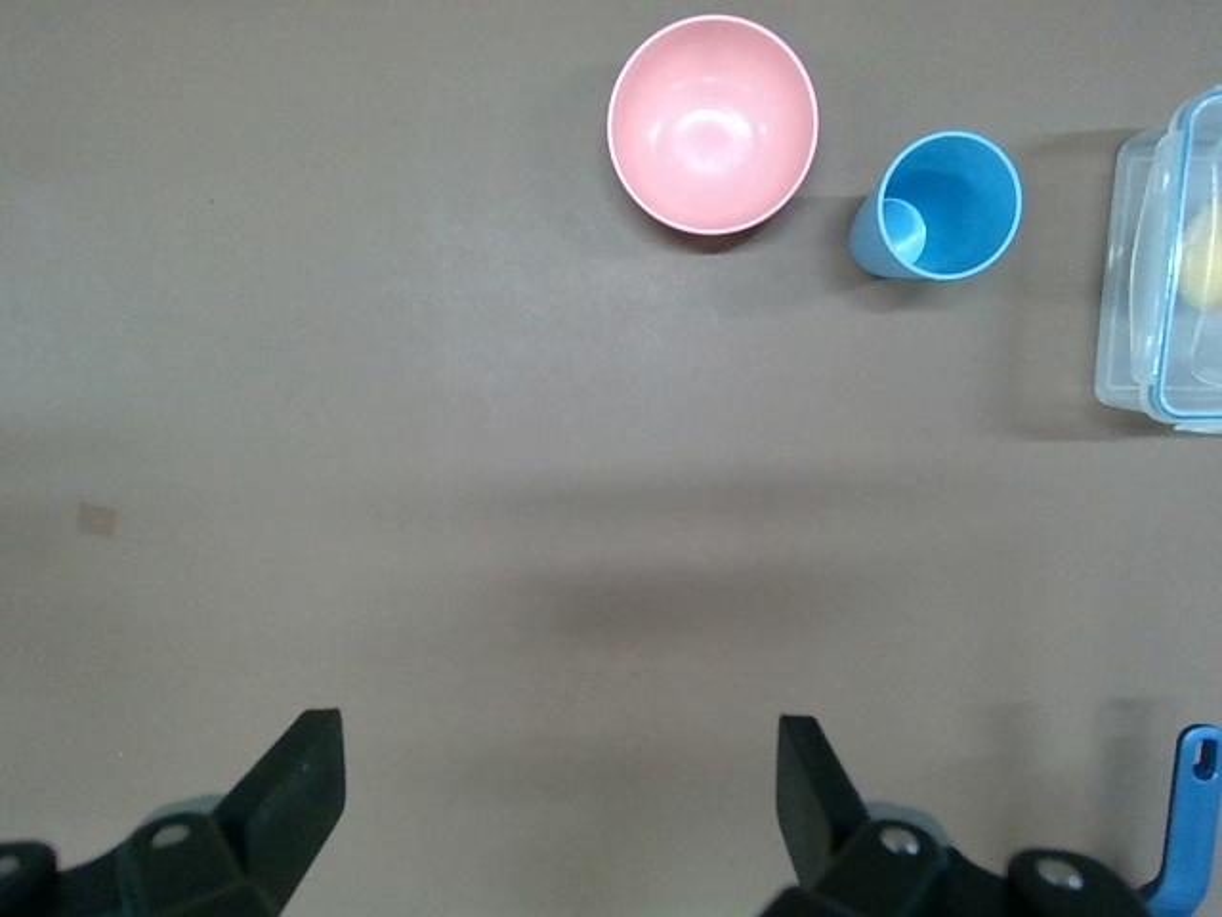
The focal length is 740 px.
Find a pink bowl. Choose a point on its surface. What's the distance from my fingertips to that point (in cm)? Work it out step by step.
Where the fingertips would meet: at (567, 730), depth ≈ 16.4 cm
Pink bowl: at (715, 109), depth ≈ 50.8 cm
Forward = object depth − fingertip depth = 50.8 − 16.4 = 34.4 cm
Right of the fingertips ≈ 7.9 cm
Down from the fingertips ≈ -30.3 cm
Distance = √(forward² + right² + down²) = √(34.4² + 7.9² + (-30.3)²) = 46.5 cm
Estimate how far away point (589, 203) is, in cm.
53.3
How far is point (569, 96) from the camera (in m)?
0.524
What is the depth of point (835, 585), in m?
0.565
